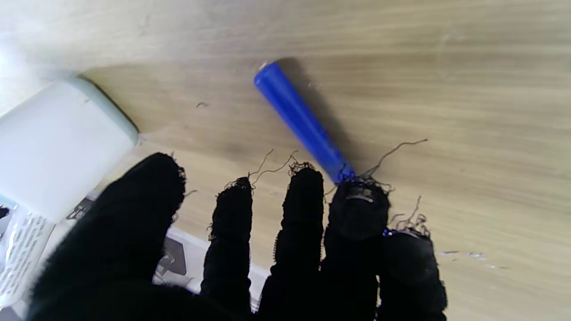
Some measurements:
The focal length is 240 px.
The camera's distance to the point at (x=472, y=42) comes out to 8 centimetres.
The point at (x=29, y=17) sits 19 centimetres from the camera.
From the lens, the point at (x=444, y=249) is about 18 centimetres away.
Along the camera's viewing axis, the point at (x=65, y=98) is 21 centimetres out.
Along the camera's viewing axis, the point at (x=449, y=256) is 18 centimetres out.
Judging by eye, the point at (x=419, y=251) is 10 centimetres from the camera.
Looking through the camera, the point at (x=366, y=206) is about 10 centimetres away.
